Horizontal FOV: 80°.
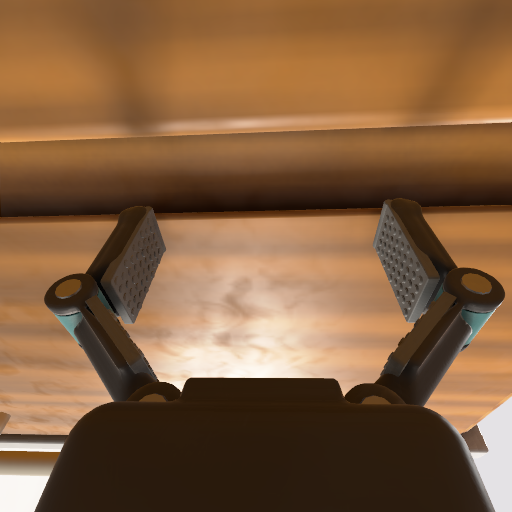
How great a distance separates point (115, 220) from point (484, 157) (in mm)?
187

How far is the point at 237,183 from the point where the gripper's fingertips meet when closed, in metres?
0.038

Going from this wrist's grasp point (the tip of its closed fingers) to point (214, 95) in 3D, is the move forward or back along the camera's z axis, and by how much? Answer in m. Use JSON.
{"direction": "back", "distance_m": 0.024}

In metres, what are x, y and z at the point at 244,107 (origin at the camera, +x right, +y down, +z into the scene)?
(-0.004, -0.056, 0.114)

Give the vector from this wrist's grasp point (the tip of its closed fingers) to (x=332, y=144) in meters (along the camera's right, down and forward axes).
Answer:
(0.032, -0.039, 0.009)

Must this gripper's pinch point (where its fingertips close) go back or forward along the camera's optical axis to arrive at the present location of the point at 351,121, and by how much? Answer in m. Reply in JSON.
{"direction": "back", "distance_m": 0.018}

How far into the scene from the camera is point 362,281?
0.607 ft

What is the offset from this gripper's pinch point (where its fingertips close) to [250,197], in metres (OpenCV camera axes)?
(-0.008, -0.018, 0.031)

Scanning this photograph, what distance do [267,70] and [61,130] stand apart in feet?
0.281

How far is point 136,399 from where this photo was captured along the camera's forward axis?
0.069 meters

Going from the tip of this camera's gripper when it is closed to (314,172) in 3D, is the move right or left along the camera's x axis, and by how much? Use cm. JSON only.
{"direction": "right", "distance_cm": 2.5}

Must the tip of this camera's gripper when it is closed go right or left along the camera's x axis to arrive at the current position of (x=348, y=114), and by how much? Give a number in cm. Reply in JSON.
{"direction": "right", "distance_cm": 3.0}

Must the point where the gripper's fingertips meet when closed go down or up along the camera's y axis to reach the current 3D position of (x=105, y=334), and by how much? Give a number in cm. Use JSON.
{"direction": "down", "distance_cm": 3.5}

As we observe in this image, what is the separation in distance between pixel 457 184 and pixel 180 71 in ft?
0.468

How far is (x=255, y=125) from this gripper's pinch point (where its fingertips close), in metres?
0.041

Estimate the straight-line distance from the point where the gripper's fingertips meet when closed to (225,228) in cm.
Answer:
3.2

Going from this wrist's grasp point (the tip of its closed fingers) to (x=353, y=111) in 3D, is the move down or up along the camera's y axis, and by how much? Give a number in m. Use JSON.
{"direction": "up", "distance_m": 0.040}

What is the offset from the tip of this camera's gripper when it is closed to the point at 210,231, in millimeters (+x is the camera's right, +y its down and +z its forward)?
(-29, 1, 26)

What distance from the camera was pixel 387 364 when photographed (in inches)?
3.02

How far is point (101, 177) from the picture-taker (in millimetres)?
161
